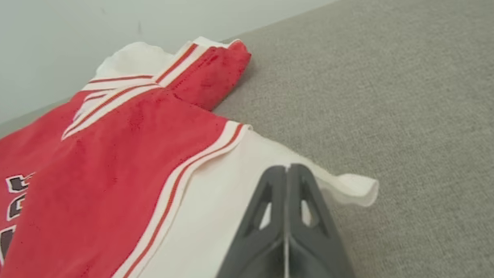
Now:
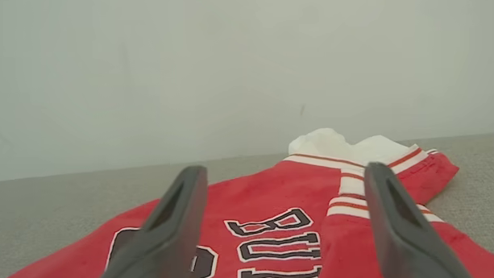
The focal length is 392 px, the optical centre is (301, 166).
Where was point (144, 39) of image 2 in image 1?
out of view
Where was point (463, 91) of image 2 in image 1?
out of view
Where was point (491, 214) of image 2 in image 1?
[280, 97]
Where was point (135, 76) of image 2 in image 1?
out of view
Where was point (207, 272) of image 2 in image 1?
out of view
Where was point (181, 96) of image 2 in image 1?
out of view
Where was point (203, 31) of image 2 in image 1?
out of view
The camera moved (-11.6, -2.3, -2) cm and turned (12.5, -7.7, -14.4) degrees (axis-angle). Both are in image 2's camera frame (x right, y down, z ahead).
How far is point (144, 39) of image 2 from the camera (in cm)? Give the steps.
In image 1: out of view, so can't triangulate
Depth by eye ~ 61.2 cm
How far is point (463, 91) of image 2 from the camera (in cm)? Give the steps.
In image 1: out of view, so can't triangulate
Depth by eye ~ 57.1 cm
